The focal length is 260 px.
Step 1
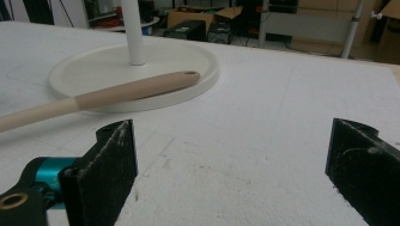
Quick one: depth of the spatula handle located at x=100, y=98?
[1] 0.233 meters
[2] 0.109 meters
1

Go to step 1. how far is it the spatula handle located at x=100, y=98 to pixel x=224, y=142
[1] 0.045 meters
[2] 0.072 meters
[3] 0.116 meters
3

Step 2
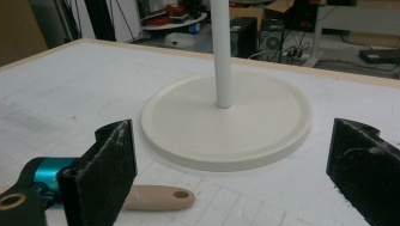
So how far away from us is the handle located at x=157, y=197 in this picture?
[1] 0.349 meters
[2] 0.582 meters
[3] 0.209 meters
3

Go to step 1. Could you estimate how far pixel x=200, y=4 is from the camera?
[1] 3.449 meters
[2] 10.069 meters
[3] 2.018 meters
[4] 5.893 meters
1

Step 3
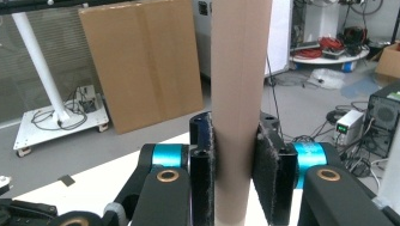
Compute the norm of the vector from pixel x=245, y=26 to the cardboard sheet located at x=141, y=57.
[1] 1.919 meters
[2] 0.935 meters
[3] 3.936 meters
1

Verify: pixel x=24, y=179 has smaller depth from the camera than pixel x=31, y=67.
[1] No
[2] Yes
2

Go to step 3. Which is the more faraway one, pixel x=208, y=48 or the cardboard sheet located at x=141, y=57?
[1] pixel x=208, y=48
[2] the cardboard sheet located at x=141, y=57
1

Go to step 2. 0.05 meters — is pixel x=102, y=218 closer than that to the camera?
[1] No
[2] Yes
1

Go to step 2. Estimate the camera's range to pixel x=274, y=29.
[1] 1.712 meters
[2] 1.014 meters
1

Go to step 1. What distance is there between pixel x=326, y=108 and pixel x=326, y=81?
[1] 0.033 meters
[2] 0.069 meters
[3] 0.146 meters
2

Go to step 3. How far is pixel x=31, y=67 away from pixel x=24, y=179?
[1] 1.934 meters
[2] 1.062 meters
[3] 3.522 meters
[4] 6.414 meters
2

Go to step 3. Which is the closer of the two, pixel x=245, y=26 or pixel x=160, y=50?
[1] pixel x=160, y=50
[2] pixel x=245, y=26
2

